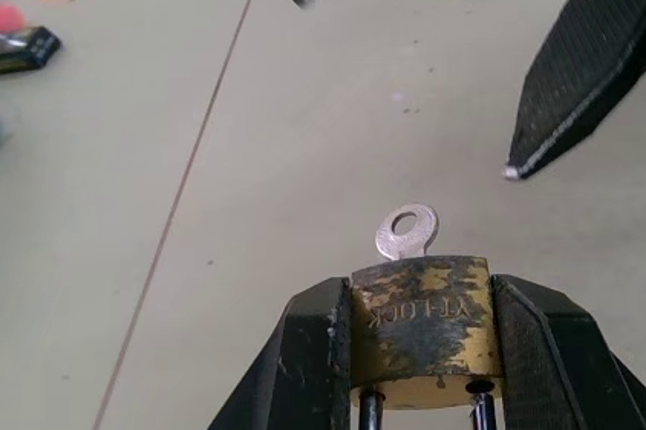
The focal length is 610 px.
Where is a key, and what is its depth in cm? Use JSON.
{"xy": [407, 231], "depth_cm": 10.9}
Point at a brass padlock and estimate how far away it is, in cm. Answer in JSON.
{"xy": [420, 332], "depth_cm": 8.9}
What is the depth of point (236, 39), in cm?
33.7
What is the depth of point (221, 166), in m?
0.27
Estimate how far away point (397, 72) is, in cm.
28.2
